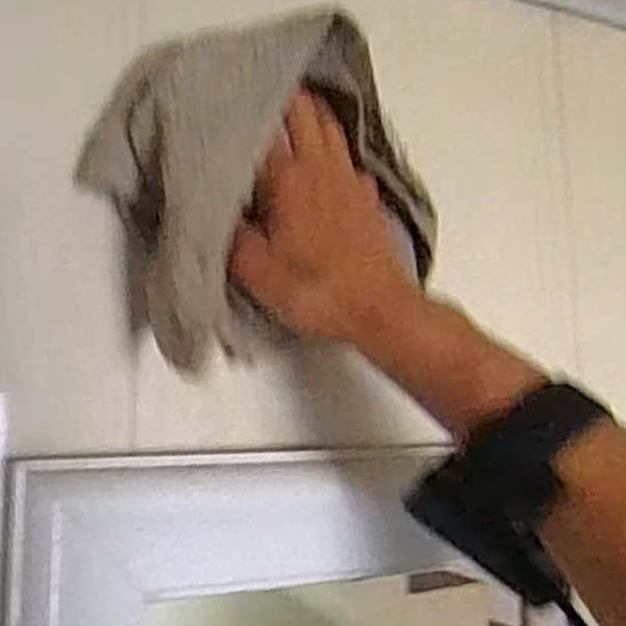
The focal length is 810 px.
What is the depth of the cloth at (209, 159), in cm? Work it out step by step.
Edges: (124, 308), (432, 198)
Real size ≈ 15.1 cm
Size in pixels = √((432 - 124)² + (308 - 198)²) = 327 px
Distance = focal length · real size / size in pixels = 810 · 15.1 / 327 = 37.4 cm
